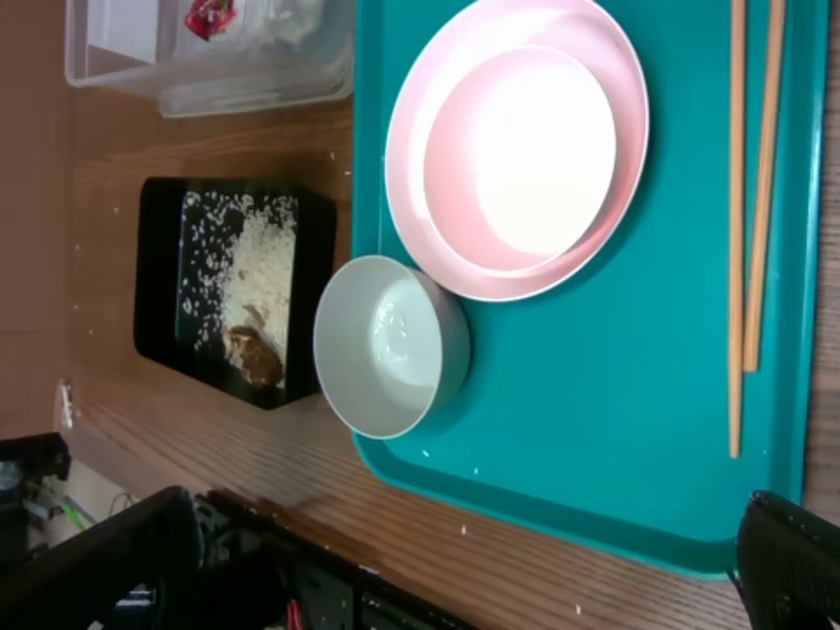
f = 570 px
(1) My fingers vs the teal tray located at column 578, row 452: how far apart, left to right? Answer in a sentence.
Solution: The TCP must translate sideways to align with the teal tray, by 6.6 centimetres to the right.
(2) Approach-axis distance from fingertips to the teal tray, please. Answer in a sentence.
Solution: Looking down the gripper's axis, the fingertips are behind the teal tray by 20.1 centimetres.
